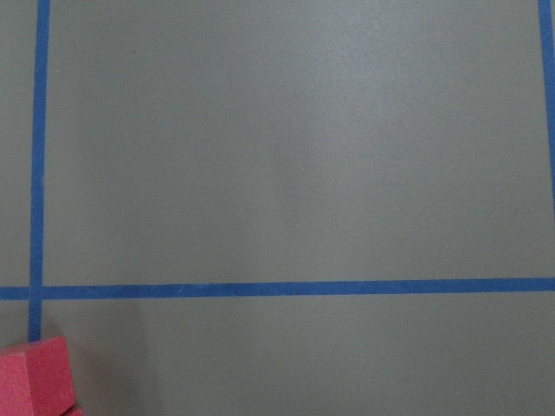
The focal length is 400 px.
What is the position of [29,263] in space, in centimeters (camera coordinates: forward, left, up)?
(30.1, 18.8, -4.3)

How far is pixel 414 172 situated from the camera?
303mm

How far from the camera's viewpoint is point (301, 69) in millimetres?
311

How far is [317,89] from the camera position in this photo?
310 millimetres

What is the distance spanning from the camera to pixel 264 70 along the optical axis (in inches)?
12.26

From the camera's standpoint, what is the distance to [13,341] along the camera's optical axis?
0.297 metres

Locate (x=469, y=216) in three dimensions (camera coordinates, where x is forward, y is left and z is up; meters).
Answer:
(0.300, -0.144, -0.007)

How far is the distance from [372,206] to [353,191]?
0.059 ft

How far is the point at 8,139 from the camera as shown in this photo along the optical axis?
310mm

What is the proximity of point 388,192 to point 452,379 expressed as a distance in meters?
0.143

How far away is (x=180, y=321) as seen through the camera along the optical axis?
0.296 metres

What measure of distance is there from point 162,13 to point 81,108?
99 millimetres

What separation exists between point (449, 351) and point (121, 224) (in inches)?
10.26

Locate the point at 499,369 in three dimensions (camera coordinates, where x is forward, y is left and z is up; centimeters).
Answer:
(29.0, -16.1, -11.9)

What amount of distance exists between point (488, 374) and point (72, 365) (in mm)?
305

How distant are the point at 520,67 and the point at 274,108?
194mm

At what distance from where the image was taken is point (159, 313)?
0.297m

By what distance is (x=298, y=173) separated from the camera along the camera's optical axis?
0.999ft
